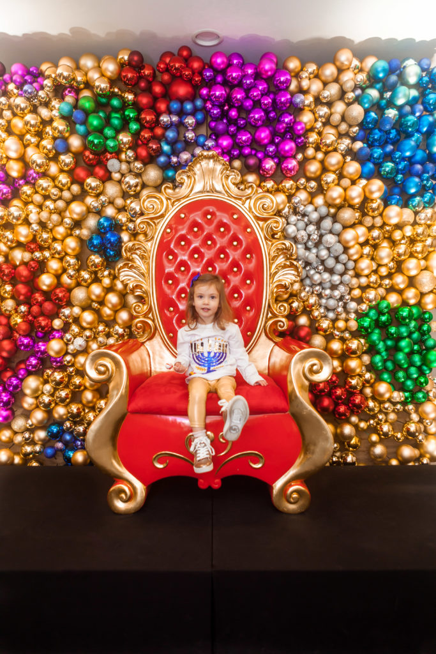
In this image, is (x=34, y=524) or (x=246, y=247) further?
(x=246, y=247)

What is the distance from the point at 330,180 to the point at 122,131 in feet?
4.67

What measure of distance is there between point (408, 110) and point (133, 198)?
183 centimetres

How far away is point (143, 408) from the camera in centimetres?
166

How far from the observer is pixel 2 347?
2334mm

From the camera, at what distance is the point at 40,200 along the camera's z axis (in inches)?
90.6

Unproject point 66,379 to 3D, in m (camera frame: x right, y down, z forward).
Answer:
(-1.01, 0.35, 2.34)

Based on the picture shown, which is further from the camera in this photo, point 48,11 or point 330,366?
point 48,11

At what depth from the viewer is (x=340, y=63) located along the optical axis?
86.7 inches

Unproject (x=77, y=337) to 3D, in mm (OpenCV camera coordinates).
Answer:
(-921, 69, 2318)

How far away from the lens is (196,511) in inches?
66.4

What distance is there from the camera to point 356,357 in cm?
235

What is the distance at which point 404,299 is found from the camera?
2.35 metres

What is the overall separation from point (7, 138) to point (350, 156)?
87.6 inches

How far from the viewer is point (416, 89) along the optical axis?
2.26 m

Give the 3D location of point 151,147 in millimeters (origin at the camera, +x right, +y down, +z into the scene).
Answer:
(-421, -1135, 2240)

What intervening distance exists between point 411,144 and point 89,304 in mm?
2308

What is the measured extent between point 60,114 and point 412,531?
9.86 ft

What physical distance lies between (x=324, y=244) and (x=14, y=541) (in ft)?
7.44

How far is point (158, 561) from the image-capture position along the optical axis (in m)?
1.38
